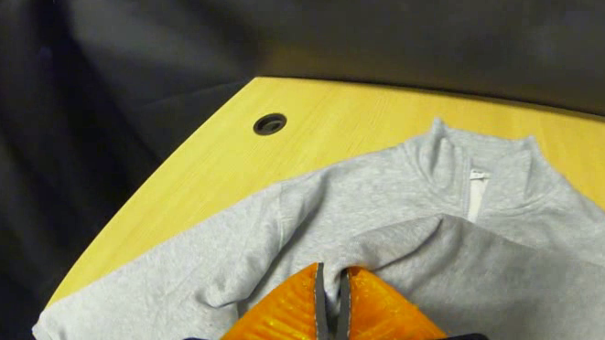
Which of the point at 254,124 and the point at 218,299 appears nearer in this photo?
the point at 218,299

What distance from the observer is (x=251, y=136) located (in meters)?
0.458

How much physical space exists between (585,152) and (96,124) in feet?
3.377

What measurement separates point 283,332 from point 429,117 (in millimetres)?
387

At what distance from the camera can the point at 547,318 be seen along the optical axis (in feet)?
0.452

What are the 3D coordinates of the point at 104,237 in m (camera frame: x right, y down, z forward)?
(-0.295, 0.120, 0.356)

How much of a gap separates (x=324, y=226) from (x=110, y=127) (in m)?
0.719

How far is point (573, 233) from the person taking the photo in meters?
0.183

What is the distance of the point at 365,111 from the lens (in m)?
0.434

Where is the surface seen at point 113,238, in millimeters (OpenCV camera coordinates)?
(-271, 117, 350)

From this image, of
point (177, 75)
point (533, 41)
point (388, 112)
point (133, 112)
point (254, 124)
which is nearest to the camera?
point (533, 41)

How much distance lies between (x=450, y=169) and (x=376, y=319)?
25.2 cm

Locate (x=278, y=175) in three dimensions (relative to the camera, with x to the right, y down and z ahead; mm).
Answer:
(-31, 8, 383)

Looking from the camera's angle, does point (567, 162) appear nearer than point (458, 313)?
No

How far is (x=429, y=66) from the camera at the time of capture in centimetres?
37.8

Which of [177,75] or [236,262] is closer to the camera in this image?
[236,262]

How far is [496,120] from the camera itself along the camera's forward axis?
13.61 inches

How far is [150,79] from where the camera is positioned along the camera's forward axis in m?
0.592

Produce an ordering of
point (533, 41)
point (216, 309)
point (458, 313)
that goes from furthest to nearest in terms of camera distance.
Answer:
1. point (533, 41)
2. point (216, 309)
3. point (458, 313)

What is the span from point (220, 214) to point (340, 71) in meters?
0.324

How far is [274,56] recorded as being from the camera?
496 millimetres

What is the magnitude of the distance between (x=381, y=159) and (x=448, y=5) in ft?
0.800

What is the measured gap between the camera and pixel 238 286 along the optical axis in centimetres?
23.9
